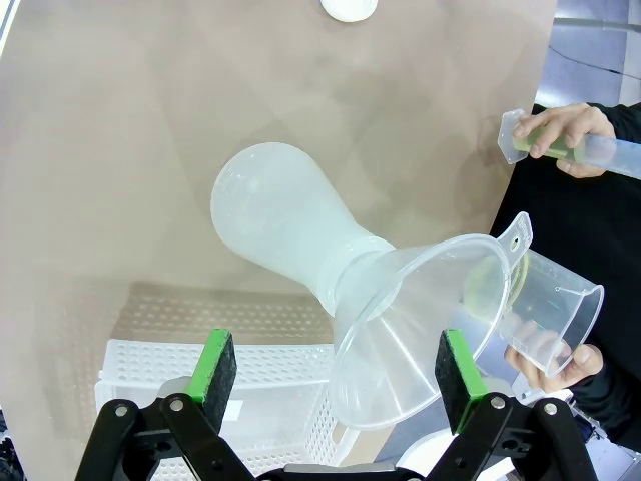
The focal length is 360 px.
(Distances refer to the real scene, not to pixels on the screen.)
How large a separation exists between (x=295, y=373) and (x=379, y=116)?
26.3cm

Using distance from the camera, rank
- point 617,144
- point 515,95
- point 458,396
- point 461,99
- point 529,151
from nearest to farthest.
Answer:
1. point 458,396
2. point 617,144
3. point 529,151
4. point 461,99
5. point 515,95

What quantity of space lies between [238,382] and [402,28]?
367mm

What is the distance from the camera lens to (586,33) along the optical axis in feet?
5.768

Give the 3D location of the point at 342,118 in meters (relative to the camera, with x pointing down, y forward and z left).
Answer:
(-0.118, 0.322, -0.018)

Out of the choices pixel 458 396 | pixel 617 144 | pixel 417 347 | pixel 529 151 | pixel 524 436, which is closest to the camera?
pixel 524 436

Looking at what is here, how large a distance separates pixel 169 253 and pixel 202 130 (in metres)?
0.108

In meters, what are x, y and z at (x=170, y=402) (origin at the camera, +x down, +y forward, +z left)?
(0.044, 0.089, 0.042)

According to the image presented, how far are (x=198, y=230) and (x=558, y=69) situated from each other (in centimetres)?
232.2

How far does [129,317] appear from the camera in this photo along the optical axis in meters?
0.299

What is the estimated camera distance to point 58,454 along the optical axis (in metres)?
0.304

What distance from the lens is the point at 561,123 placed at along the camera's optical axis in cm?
30.0

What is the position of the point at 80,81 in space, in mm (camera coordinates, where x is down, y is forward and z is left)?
(-125, 213, 184)

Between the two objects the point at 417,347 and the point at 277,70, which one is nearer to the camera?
the point at 417,347

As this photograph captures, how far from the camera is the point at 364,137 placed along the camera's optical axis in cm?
33.9

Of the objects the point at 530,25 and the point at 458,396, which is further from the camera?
the point at 530,25

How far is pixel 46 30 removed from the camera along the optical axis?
18.2 cm

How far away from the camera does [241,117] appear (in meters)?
0.283

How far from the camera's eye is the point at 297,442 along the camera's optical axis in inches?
18.48

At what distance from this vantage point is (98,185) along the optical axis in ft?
0.818

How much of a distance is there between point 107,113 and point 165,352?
215 millimetres

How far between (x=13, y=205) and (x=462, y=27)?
476 millimetres

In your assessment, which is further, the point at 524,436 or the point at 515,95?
the point at 515,95
